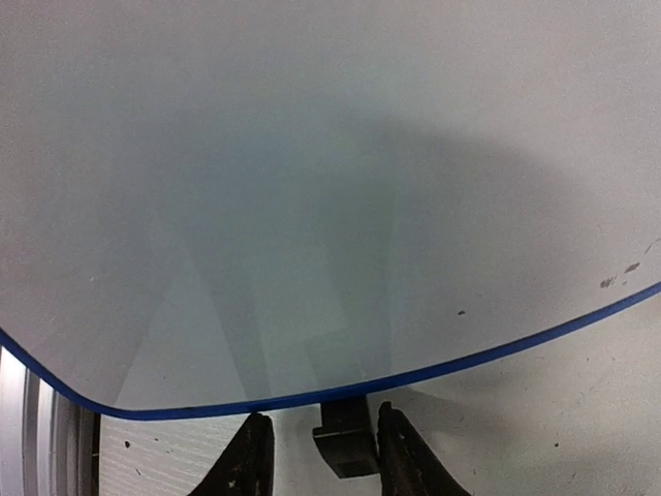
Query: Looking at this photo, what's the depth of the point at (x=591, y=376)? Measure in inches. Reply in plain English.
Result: The point at (x=591, y=376) sits 4.1 inches from the camera.
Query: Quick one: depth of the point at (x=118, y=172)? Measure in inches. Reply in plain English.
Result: The point at (x=118, y=172) lies at roughly 2.0 inches from the camera.
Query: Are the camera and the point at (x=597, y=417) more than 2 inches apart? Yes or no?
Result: Yes
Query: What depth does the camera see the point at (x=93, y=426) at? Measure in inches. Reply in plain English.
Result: From where the picture was taken, the point at (x=93, y=426) is about 4.3 inches away.
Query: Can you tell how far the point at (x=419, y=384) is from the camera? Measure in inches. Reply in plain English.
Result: From where the picture was taken, the point at (x=419, y=384) is about 4.3 inches away.
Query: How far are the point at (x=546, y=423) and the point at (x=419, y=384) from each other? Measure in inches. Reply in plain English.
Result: As the crow flies, the point at (x=546, y=423) to the point at (x=419, y=384) is 2.1 inches.
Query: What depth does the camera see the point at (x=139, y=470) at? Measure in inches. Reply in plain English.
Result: Measured from the camera, the point at (x=139, y=470) is 4.1 inches away.
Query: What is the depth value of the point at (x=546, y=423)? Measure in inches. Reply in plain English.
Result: The photo places the point at (x=546, y=423) at a depth of 4.0 inches.
